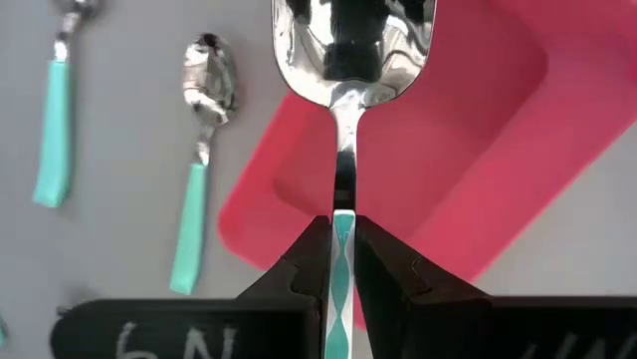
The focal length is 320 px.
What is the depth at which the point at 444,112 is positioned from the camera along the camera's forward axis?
0.201 metres

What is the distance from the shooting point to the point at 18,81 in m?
0.231

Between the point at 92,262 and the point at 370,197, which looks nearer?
the point at 370,197

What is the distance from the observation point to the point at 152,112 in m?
0.227

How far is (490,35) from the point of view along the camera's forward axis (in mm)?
184

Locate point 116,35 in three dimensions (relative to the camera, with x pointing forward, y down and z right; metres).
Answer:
(0.213, -0.094, -0.133)

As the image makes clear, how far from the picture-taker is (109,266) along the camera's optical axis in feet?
0.910

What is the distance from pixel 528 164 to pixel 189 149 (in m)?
0.225

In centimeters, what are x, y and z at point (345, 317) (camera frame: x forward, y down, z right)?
(10.5, 4.6, 1.0)

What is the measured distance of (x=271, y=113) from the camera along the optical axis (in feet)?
0.717

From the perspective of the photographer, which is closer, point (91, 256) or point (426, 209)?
point (426, 209)

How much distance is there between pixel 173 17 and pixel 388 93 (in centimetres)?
17.6

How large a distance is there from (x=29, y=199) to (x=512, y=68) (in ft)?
1.215

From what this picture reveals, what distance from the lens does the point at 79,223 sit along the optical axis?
26.6 cm

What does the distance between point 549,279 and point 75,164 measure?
363 mm

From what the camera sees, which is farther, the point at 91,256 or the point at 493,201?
the point at 91,256

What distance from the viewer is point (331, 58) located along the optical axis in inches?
3.54

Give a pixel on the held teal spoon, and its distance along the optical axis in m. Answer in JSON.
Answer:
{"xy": [342, 60], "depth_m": 0.090}
